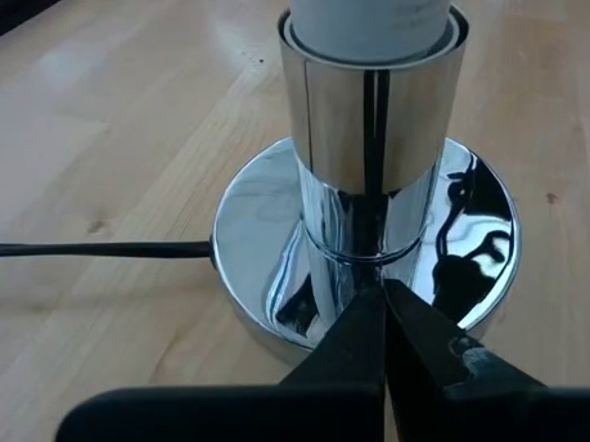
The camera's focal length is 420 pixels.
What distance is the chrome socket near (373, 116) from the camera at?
0.084 m
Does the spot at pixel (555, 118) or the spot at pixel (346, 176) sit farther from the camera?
The spot at pixel (555, 118)
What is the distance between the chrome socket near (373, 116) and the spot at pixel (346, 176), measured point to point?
0.018 m
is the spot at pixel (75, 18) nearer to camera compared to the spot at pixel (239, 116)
No
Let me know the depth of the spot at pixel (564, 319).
0.114 m
